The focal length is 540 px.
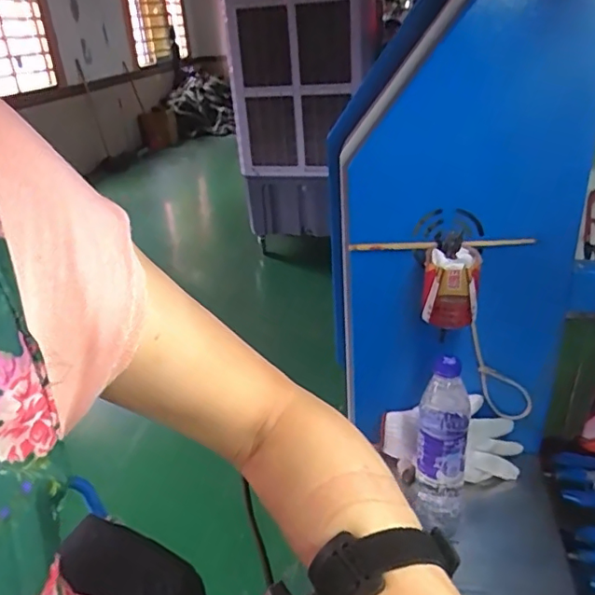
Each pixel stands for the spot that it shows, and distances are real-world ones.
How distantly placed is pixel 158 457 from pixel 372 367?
2.861 ft

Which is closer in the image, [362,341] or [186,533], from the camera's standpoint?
[362,341]

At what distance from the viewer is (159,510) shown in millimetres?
1425

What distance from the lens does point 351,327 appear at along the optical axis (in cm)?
80.4

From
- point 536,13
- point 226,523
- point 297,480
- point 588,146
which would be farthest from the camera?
point 226,523

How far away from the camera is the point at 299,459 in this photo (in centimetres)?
31.8

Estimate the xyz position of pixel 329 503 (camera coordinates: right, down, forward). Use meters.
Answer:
(0.017, 0.111, 0.294)

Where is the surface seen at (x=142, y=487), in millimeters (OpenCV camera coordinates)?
(-412, 503, 1440)

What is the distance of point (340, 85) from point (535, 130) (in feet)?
7.069

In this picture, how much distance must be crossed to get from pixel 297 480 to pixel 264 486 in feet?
0.096

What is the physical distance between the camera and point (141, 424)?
4.847ft

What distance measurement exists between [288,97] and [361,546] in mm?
2766

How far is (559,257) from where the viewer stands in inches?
27.02

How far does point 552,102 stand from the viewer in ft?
2.308

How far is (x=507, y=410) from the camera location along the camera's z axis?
0.776 metres

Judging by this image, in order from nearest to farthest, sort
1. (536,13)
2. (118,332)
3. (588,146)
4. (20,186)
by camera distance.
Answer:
(20,186), (118,332), (536,13), (588,146)

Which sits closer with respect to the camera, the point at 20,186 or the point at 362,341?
the point at 20,186

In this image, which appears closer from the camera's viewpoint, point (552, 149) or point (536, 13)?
point (536, 13)

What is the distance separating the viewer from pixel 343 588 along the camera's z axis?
26.3cm

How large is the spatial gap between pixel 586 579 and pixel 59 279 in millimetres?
732

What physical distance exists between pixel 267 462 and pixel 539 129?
2.157 feet

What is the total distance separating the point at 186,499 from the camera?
4.739 feet

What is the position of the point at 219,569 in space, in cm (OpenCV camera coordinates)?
(-19.8, 69.3, 138.4)
